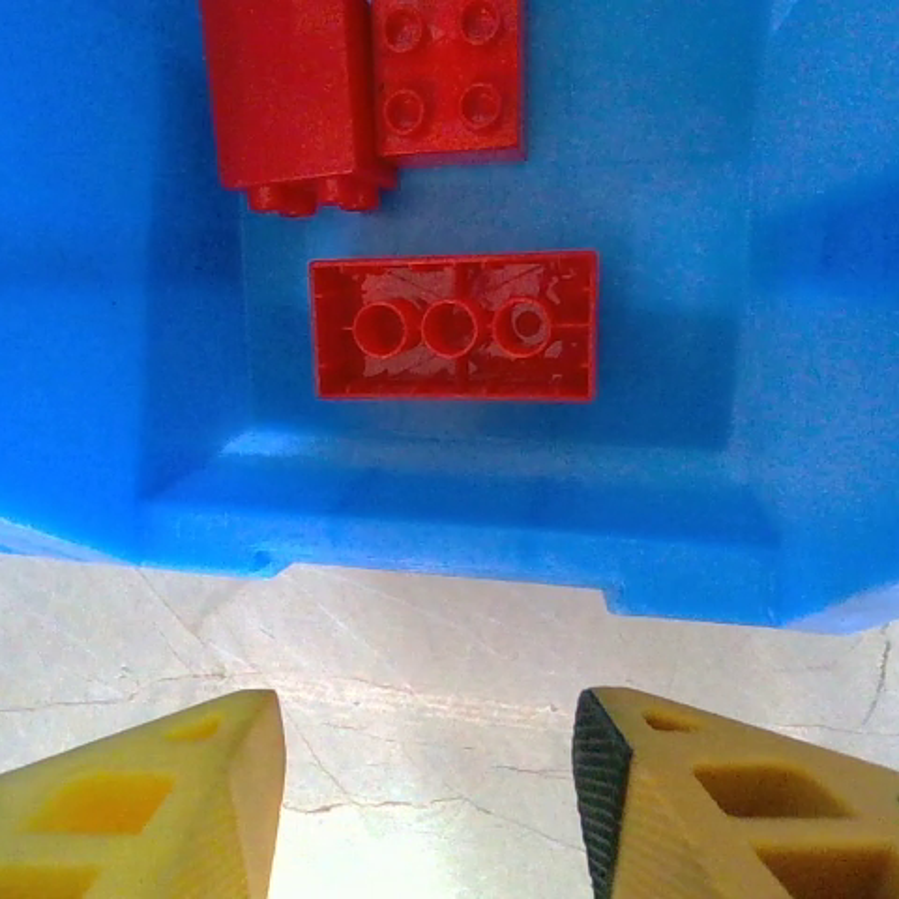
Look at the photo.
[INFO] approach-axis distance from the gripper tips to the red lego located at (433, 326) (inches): 4
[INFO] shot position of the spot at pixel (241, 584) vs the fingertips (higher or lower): higher
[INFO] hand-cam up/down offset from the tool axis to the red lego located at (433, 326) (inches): up: 1
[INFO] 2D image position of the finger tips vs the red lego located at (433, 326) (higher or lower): lower
